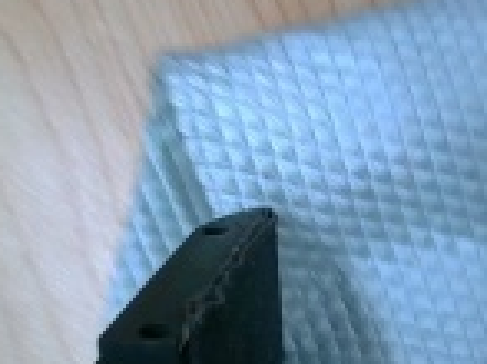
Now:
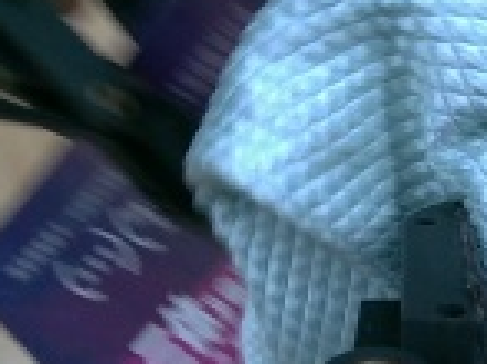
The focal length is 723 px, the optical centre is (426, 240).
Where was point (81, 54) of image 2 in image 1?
out of view
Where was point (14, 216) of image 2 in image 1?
moved
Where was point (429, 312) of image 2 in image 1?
on the gripper
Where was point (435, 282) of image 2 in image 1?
on the gripper
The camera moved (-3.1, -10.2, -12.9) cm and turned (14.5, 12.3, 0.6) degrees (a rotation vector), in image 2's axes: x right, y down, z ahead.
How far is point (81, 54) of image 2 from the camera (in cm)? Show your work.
Match in image 1: out of view, so can't triangulate
Depth ≈ 13.0 cm
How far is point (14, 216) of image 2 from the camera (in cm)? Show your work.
Match in image 1: it moved, so can't triangulate
Depth ≈ 17.0 cm
